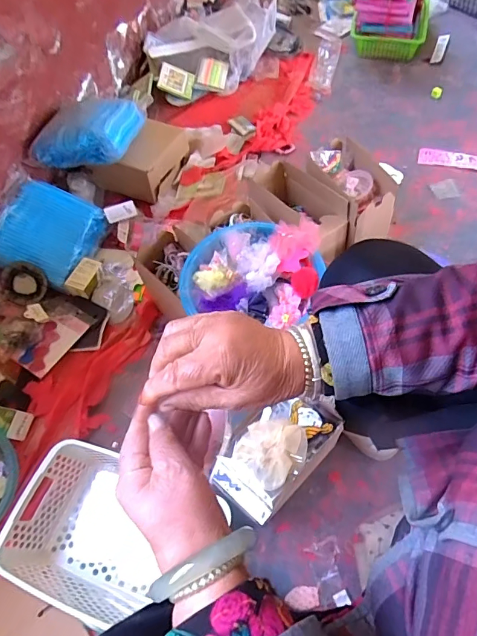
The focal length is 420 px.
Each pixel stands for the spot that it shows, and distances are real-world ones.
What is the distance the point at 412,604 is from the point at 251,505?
0.306m

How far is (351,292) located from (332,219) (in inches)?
23.30

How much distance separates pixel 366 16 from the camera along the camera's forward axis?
1.351 metres

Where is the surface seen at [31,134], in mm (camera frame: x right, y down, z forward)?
(-487, -437, 1090)

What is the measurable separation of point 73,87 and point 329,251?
84.1 cm

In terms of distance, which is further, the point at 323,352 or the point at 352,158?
the point at 352,158

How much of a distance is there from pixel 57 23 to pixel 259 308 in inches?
37.26

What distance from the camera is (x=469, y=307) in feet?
0.983

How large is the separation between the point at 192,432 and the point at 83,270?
0.745 meters

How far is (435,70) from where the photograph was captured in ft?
4.482

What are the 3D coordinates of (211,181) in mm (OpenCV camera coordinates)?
(-65, -360, 1152)

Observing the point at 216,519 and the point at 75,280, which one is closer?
the point at 216,519

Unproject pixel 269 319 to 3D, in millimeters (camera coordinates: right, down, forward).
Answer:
(52, 4, 667)

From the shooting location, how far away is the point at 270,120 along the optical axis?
1303 mm

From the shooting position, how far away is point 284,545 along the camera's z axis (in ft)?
2.274

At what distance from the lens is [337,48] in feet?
4.840

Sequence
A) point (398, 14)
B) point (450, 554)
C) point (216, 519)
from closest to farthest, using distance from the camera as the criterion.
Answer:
1. point (450, 554)
2. point (216, 519)
3. point (398, 14)

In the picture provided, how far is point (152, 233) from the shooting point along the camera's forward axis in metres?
1.069

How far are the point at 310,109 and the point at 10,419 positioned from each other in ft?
3.894

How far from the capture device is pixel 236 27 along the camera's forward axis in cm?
136.3

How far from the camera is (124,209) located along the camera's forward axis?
1066 millimetres

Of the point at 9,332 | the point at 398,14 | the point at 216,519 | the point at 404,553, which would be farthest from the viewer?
the point at 398,14

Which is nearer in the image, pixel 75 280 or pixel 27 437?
pixel 27 437
